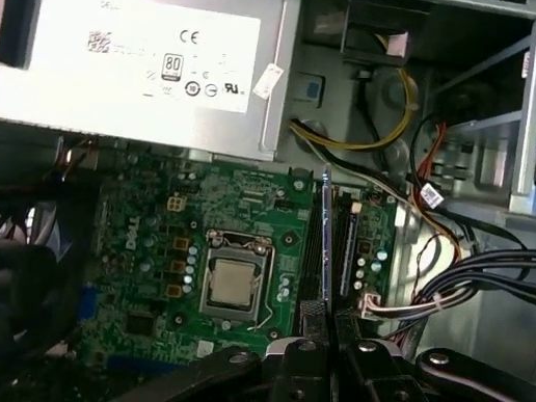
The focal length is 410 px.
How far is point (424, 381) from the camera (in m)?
0.098
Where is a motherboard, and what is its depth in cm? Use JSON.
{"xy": [207, 251], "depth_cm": 31.8}
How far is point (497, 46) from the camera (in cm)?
23.4
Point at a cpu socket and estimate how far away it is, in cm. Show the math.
Location: (239, 259)
Edge pixels: (232, 320), (241, 234)
Size in the image = sqrt((241 - 232)^2 + (320 - 234)^2) = 86 px
Actual size ≈ 6.7 cm
Depth = focal length * actual size / size in the image = 410 * 6.7 / 86 = 31.9 cm
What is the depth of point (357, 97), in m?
0.334
